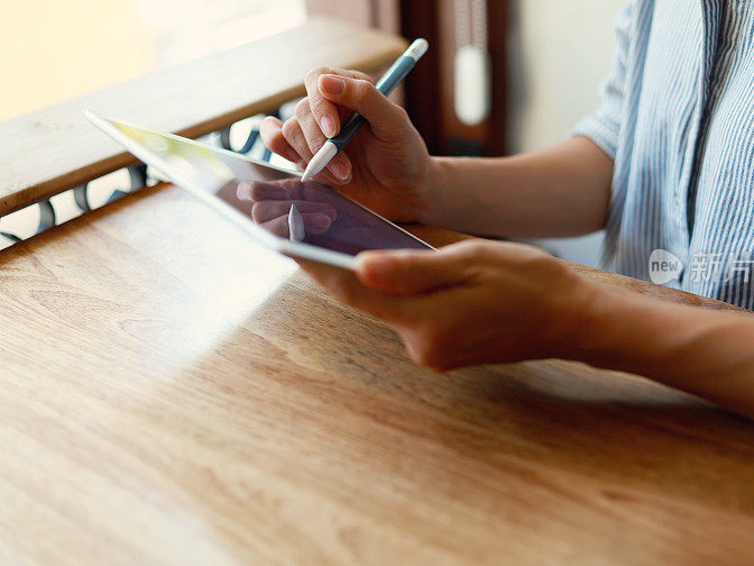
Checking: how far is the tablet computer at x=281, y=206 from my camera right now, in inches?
around 29.9 in

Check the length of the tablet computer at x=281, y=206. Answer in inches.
around 8.7 in

